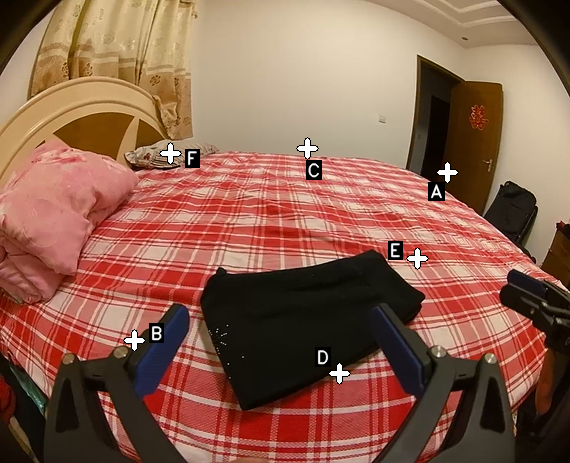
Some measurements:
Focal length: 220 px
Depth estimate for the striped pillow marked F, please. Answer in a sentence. The distance from the camera to the striped pillow marked F is 97.6 cm.
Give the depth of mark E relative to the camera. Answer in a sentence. In camera coordinates, mark E has a depth of 42.1 cm.
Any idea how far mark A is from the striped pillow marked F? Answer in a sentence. Taking depth into account, mark A and the striped pillow marked F are 328.4 cm apart.
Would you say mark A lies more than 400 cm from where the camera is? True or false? false
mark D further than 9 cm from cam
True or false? true
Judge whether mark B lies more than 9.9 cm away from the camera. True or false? true
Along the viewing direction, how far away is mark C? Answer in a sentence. The camera is separated from mark C by 217.9 cm.
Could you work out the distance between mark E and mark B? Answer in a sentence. The segment joining mark E and mark B has a length of 54.9 cm.
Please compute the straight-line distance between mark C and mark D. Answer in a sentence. Between mark C and mark D, the distance is 230.1 cm.
